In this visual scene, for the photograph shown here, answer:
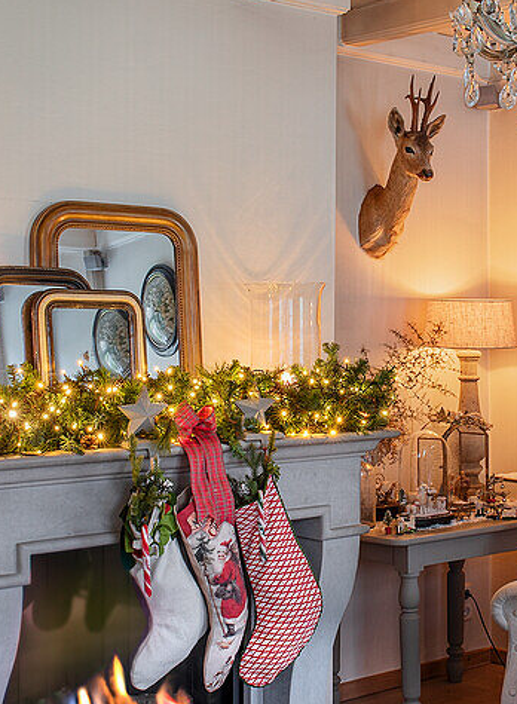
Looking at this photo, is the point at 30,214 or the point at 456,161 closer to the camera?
the point at 30,214

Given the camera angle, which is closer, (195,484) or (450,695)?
(195,484)

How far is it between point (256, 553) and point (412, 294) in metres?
1.88

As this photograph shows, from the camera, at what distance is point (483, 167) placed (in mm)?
5316

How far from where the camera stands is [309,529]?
380cm

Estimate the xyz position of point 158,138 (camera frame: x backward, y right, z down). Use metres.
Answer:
(-3.72, -0.29, -0.63)

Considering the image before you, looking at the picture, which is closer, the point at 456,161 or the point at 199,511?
the point at 199,511

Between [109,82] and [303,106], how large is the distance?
0.74 metres

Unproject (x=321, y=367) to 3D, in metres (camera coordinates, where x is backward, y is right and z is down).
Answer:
(-3.77, 0.20, 0.05)

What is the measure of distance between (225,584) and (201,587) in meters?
0.07

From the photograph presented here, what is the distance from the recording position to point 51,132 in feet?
11.5

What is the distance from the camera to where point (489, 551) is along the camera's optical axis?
4.57 metres

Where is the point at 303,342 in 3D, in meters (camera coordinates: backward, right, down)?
(-3.95, 0.15, -0.03)

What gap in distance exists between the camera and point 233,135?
3901mm

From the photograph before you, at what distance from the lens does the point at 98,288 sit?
352cm

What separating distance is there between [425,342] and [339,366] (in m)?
1.26

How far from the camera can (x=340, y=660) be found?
4694 millimetres

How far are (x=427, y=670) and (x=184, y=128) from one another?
2541mm

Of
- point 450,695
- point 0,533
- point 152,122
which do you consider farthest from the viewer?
point 450,695

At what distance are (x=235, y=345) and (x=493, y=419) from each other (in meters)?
1.89

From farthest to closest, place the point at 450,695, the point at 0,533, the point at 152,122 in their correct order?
1. the point at 450,695
2. the point at 152,122
3. the point at 0,533

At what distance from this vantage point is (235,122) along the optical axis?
12.8 feet

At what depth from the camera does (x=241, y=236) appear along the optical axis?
390 cm
